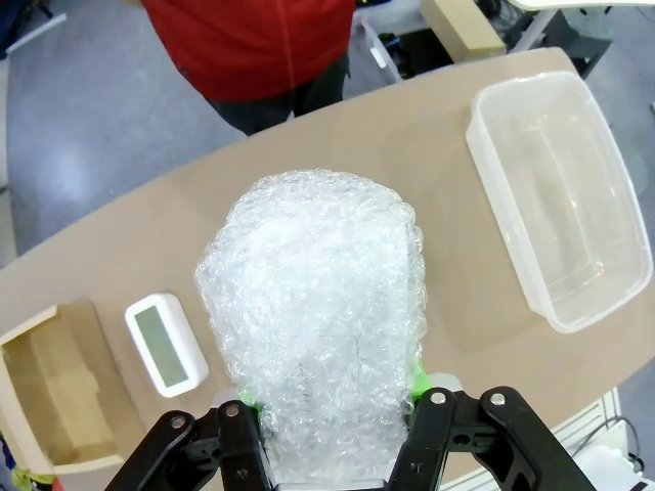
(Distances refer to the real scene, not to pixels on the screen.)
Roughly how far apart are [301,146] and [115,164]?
135.9cm

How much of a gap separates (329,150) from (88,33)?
6.737 feet

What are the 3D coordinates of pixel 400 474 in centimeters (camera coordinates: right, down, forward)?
(1.6, 5.2, 7.6)

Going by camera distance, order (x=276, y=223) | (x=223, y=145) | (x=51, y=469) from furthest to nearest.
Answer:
(x=223, y=145) > (x=51, y=469) > (x=276, y=223)

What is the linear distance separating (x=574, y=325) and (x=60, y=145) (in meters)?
2.10

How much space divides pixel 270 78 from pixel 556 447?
2.159 feet

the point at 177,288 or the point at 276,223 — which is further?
the point at 177,288

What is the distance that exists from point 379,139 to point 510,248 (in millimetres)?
241

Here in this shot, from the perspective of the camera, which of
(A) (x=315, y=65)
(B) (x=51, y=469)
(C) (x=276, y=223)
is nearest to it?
(C) (x=276, y=223)

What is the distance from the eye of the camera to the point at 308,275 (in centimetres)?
9.6

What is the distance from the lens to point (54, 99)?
150.1cm

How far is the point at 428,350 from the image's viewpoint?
493 mm

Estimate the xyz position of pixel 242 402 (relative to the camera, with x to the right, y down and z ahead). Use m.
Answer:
(-0.027, 0.046, 0.106)

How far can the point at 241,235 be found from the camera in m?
0.10

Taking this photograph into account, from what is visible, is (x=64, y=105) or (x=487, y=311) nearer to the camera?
(x=487, y=311)

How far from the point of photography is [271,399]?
0.10 metres

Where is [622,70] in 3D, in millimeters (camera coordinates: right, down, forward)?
(1642, -1028, 1438)

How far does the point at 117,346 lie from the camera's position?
502 mm

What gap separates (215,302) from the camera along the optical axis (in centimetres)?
10.4

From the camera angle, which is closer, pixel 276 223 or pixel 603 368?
pixel 276 223

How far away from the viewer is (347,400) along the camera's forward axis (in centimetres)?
10.3

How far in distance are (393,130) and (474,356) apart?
344 mm

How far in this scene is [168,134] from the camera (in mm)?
1465
